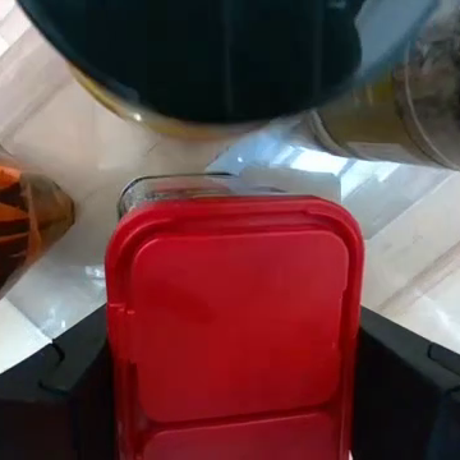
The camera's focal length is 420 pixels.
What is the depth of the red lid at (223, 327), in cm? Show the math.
Physical span ≈ 4.4 cm
Edge pixels: (109, 327), (357, 327)
Apparent span = 357 - 109 = 248 px
Distance from the camera = focal length * physical span / apparent span = 420 * 4.4 / 248 = 7.5 cm
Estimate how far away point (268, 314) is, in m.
0.071
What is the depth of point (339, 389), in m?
0.076
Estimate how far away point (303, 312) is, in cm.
7.2
